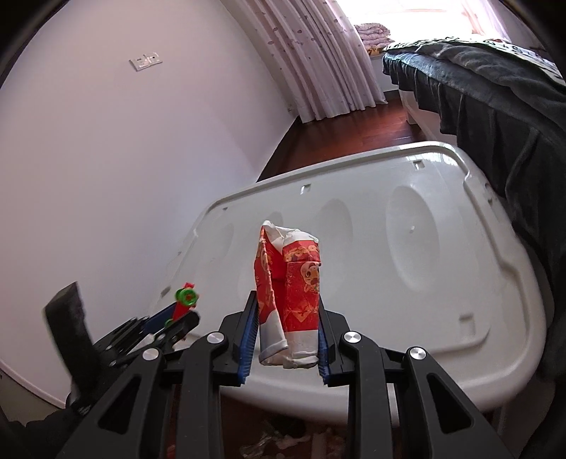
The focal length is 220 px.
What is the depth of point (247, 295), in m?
0.309
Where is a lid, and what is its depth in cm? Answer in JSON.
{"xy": [425, 262], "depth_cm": 20.9}
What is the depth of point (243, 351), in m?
0.073
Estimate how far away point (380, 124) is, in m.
1.286
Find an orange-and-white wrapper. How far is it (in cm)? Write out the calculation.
Pixel: (287, 258)
Endpoints: (257, 293), (318, 295)
Apparent size = √((318 - 257)² + (295 - 293)²) = 61 px
True size ≈ 2.9 cm
Distance from the camera = focal length × true size / apparent size = 220 × 2.9 / 61 = 10.5 cm
